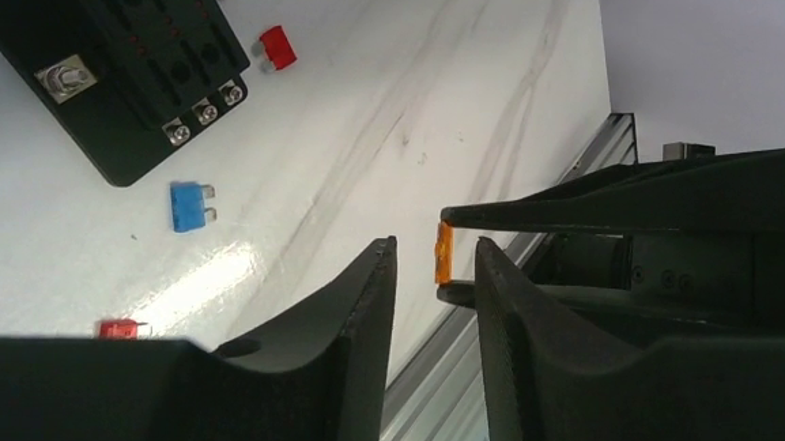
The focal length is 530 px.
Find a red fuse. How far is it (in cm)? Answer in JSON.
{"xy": [279, 52], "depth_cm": 25.3}
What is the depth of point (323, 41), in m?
0.279
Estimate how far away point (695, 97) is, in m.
0.662
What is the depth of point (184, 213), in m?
0.218
